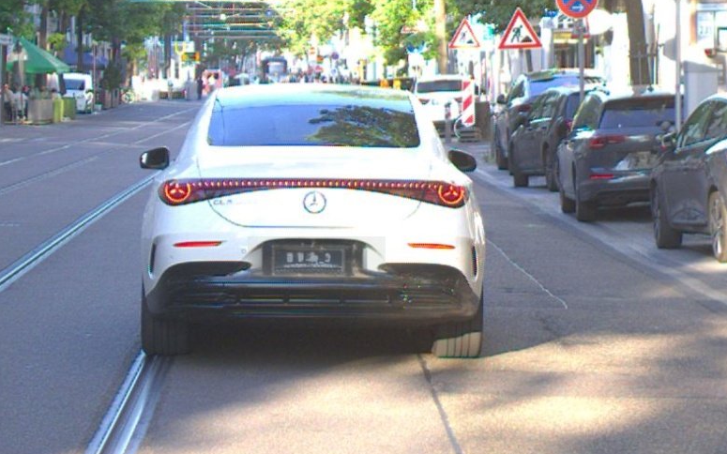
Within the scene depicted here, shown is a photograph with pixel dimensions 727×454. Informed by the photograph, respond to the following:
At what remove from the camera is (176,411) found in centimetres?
1453

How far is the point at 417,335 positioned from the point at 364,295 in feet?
1.99

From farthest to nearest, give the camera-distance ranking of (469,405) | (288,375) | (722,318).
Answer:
(722,318) > (288,375) > (469,405)

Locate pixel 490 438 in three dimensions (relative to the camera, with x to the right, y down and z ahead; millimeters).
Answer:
(534, 887, 13585)

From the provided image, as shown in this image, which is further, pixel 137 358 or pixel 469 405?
pixel 137 358

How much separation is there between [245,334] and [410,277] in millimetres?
1041

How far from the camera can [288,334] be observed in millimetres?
16409

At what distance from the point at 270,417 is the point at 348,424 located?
1.22ft

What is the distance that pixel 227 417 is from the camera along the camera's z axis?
46.6 ft

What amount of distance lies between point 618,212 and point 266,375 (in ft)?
61.8

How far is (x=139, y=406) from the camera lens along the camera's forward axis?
48.1 ft

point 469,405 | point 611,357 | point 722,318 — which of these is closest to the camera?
point 469,405

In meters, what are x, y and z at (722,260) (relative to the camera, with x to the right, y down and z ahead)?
(3.18, 0.29, 28.52)

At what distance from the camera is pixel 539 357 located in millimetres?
17625

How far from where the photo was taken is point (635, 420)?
47.9ft

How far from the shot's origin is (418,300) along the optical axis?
15.9 m

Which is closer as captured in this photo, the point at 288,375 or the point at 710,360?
the point at 288,375

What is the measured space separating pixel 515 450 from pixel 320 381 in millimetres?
2940

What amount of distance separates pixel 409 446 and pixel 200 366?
360 cm

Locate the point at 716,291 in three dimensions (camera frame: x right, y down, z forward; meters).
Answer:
(2.63, 0.48, 24.03)

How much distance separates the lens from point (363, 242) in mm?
15912

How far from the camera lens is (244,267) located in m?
15.9

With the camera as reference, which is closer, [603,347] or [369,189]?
[369,189]
